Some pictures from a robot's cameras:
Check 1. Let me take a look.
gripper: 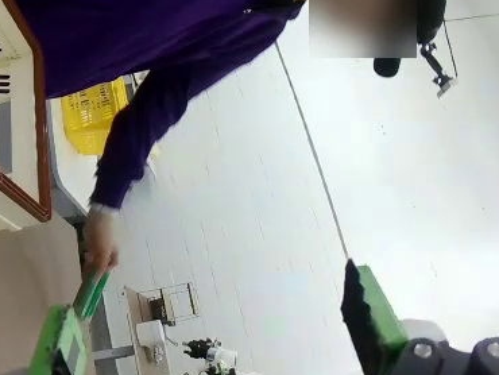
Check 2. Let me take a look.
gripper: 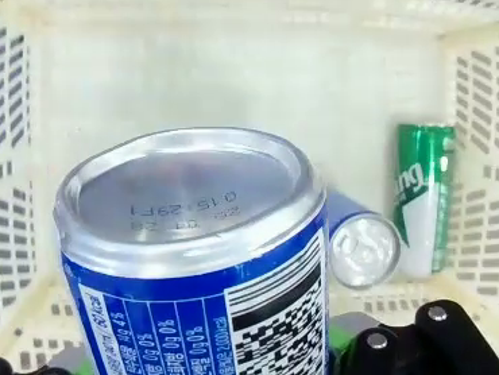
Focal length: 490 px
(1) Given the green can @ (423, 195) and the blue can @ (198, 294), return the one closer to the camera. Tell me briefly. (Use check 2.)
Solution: The nearer one is the blue can.
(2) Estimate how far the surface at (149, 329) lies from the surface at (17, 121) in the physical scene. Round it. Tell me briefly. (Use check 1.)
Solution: They're about 8ft apart.
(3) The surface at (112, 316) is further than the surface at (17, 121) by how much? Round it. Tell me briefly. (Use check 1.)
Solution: Close to 13ft.
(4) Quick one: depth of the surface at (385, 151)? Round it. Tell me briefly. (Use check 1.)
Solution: That's 15ft.
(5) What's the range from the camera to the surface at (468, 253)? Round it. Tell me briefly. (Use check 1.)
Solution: 14ft from the camera.
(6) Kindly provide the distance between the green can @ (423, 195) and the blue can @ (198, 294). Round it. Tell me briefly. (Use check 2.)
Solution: It comes to 1ft.
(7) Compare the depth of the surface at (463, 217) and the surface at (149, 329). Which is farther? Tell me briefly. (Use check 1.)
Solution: That's the surface at (463, 217).
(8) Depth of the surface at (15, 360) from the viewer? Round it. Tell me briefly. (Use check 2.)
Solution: That's 1ft.
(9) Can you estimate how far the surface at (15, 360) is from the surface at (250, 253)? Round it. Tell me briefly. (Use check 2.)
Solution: Close to 1ft.
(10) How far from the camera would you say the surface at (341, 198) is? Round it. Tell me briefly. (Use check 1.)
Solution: Looks like 15ft.
